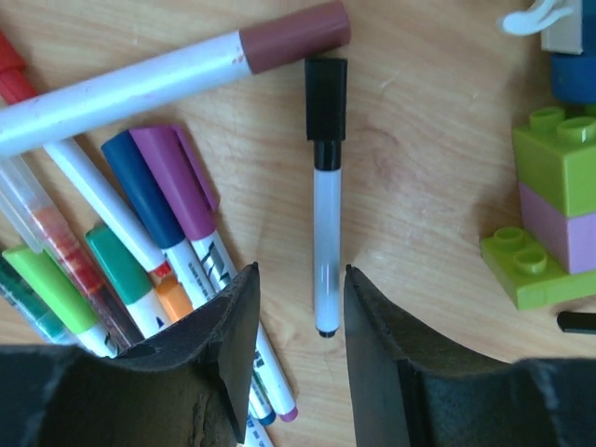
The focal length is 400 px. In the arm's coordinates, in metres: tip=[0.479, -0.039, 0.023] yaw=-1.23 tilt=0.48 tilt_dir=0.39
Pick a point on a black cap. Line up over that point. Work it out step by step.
Black cap: pixel (326, 101)
Going straight down, the gripper lands at: (302, 264)
Offset right in the picture ≈ 0.007 m
Offset up in the picture ≈ 0.062 m
Picture right, in the arm's axes = (cos(yaw), sin(yaw)) = (cos(-1.23), sin(-1.23)) = (0.334, -0.942)
Picture up, in the arm's axes = (-sin(yaw), cos(yaw)) = (0.942, 0.334)
Move = offset right × picture right + offset up × picture up = 0.007 × (0.334, -0.942) + 0.062 × (0.942, 0.334) = (0.061, 0.014) m
New position = tip + move = (0.479, -0.039) + (0.061, 0.014) = (0.540, -0.025) m
Distance to move = √(0.061² + 0.014²) = 0.063 m
Lined up to begin with (within 0.02 m)? 0.063 ≥ 0.02, so no
